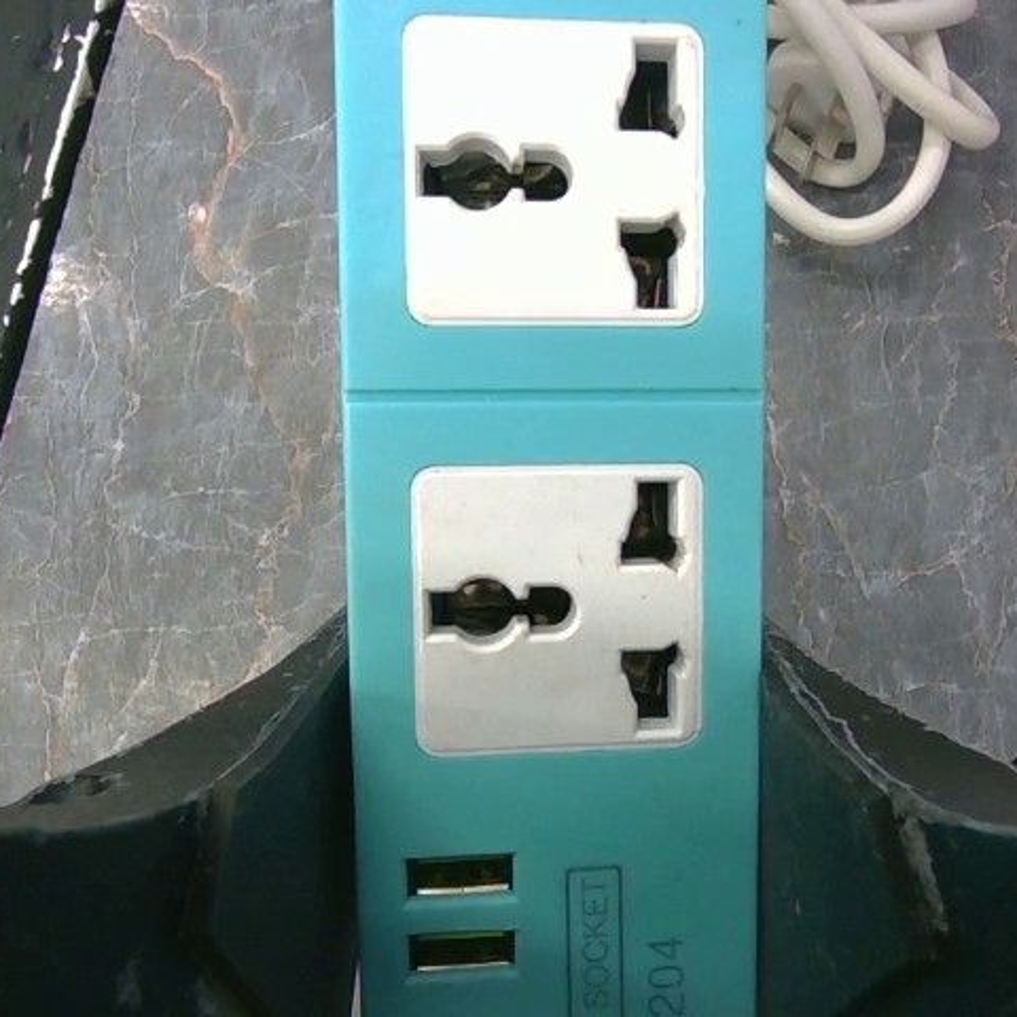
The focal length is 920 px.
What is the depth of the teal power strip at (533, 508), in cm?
10.6
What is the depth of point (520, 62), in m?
0.10
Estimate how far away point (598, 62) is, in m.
0.10
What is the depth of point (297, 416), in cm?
25.9
